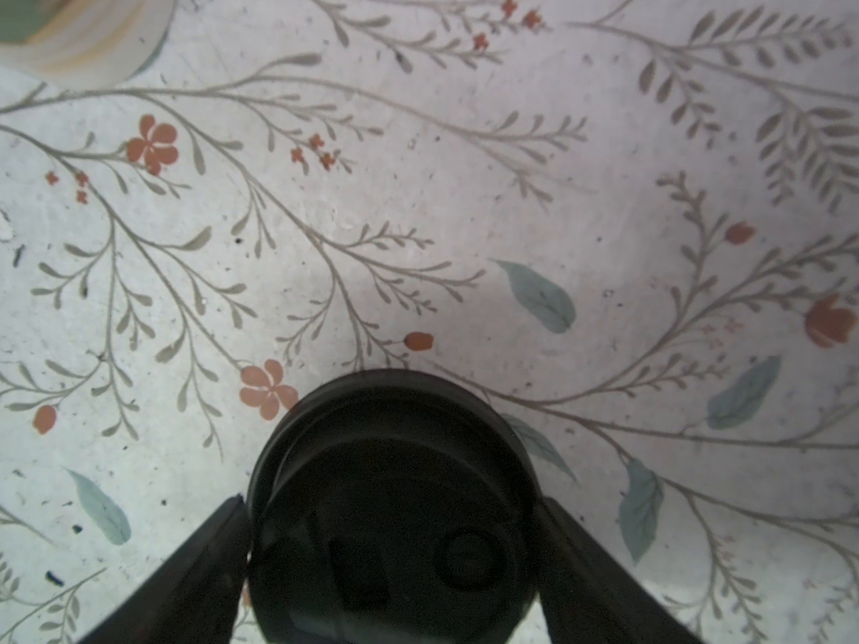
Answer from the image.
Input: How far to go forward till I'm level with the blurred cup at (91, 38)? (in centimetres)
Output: 4.3cm
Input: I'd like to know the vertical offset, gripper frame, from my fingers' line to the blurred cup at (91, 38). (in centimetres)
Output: 10.5cm up
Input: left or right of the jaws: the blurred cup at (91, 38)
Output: Left
